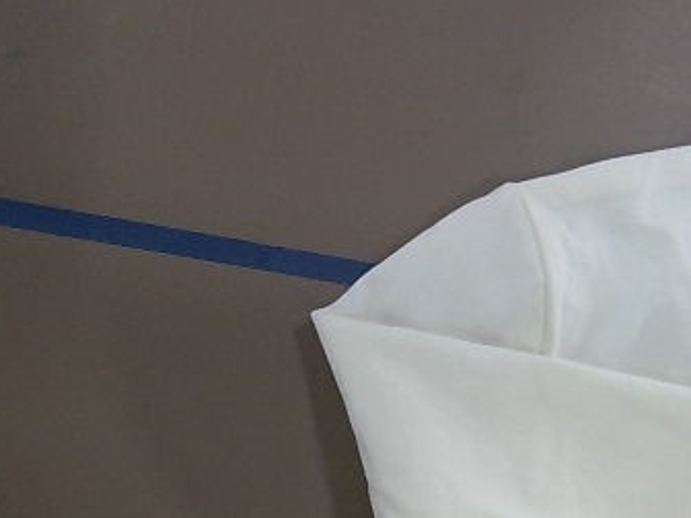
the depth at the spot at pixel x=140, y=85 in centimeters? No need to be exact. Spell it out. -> thirty-seven centimetres
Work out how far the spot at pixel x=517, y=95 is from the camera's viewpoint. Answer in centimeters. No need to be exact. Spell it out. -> thirty-eight centimetres
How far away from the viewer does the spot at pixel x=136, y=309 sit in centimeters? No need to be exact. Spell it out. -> thirty-five centimetres
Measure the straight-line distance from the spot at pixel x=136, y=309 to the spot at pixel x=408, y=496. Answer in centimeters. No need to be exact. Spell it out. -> twelve centimetres
